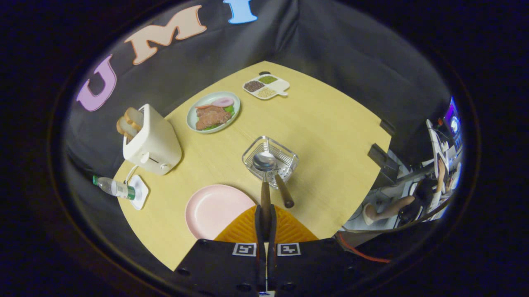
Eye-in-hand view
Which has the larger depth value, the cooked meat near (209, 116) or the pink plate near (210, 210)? The cooked meat
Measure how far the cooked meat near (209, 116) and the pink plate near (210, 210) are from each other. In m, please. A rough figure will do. Roughly 0.31m
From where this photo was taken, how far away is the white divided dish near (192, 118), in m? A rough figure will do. Roughly 0.41m
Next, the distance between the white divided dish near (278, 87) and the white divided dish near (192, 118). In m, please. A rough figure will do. Roughly 0.35m
